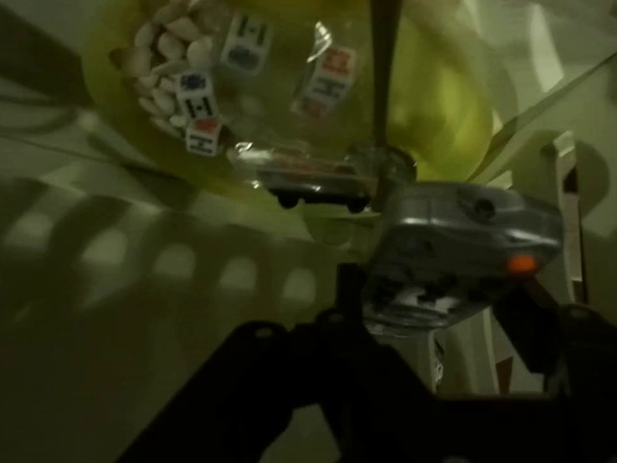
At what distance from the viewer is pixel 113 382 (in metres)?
0.30

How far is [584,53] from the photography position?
0.18 meters

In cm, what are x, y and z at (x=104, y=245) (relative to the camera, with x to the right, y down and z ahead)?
(-13.7, 1.0, 32.9)

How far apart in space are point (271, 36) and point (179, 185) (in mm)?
192

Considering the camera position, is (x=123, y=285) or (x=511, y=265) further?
(x=123, y=285)

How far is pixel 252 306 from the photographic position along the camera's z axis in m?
0.34

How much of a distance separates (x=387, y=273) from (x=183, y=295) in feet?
0.73

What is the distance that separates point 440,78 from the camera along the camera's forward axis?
193mm

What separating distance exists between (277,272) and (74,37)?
0.643ft

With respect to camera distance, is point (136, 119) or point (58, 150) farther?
point (58, 150)

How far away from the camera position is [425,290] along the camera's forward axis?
5.88 inches

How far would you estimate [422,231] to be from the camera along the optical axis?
0.383 feet

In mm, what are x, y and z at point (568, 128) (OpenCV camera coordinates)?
(116, -46, 202)

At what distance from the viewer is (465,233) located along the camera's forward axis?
4.52 inches

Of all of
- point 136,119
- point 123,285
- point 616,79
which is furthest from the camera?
point 123,285

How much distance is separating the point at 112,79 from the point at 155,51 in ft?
0.10

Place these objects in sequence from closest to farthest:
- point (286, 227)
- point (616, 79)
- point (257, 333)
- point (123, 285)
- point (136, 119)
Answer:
point (257, 333), point (616, 79), point (136, 119), point (123, 285), point (286, 227)

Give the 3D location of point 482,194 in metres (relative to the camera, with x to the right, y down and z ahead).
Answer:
(0.044, -0.009, 0.115)

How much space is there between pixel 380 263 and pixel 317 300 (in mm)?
227

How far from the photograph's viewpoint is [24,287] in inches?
12.09

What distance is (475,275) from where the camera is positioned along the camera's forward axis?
0.13 meters

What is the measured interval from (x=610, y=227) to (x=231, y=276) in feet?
0.81
